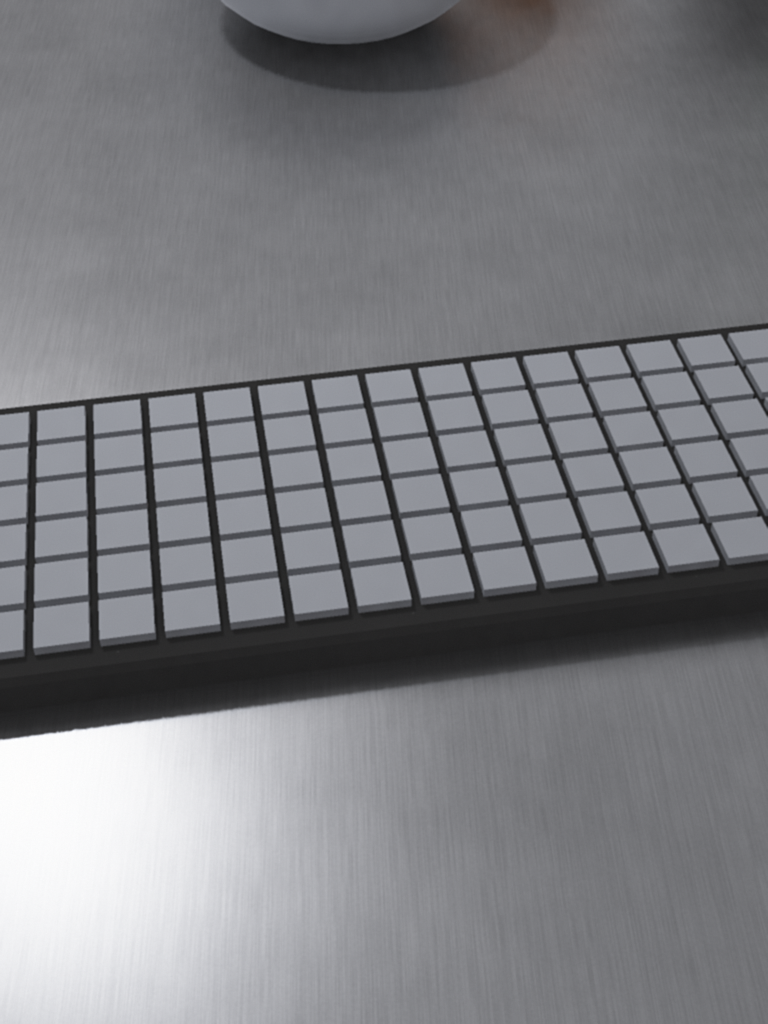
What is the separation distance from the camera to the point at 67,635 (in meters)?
0.43

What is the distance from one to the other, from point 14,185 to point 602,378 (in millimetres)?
293

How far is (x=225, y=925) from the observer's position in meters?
0.38

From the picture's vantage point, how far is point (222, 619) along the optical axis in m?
0.44

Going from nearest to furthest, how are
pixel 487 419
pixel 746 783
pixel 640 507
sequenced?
pixel 746 783 → pixel 640 507 → pixel 487 419

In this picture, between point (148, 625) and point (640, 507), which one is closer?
point (148, 625)

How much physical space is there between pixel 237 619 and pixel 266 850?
72 millimetres

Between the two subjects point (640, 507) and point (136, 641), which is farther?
point (640, 507)

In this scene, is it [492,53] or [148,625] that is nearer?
[148,625]

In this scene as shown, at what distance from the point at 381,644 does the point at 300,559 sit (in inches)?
1.51

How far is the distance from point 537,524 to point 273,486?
8.7cm

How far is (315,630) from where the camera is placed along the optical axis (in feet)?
1.42

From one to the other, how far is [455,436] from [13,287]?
210 mm

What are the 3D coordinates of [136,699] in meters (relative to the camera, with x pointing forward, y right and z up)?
(0.432, -0.073, -0.055)

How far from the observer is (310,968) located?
1.204 feet

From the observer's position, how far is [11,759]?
0.42 metres

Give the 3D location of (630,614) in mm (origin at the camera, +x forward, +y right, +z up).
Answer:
(443, 74, -31)

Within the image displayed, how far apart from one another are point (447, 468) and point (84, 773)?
0.15 metres

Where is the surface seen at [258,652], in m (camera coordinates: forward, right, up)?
(0.428, -0.037, -0.041)

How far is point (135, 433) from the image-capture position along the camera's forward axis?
0.50m

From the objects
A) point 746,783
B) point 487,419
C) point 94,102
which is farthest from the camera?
point 94,102

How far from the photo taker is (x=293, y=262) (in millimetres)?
602

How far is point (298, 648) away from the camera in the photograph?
1.409 feet
